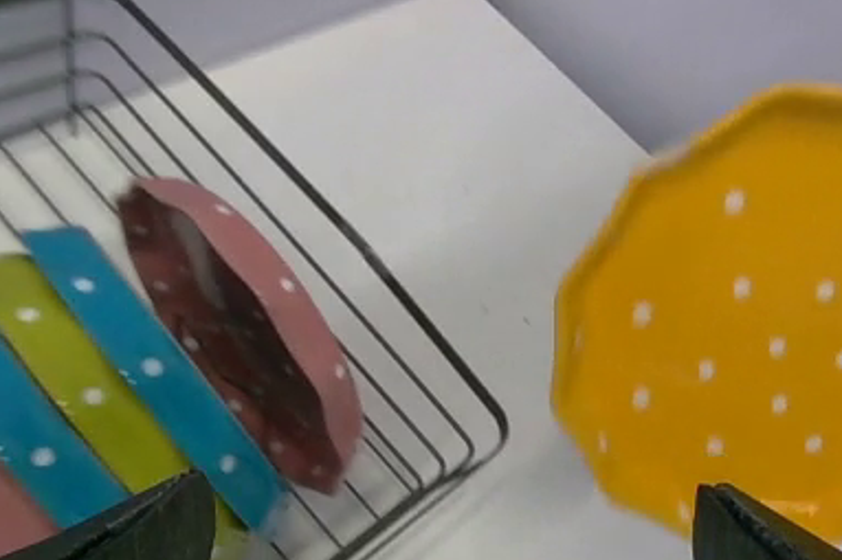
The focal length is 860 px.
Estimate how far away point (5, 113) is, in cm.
56.8
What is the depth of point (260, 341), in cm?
46.4
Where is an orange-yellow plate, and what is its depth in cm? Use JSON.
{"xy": [730, 352], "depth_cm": 33.2}
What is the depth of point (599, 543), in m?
0.615
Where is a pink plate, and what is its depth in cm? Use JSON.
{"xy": [187, 277], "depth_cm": 51.0}
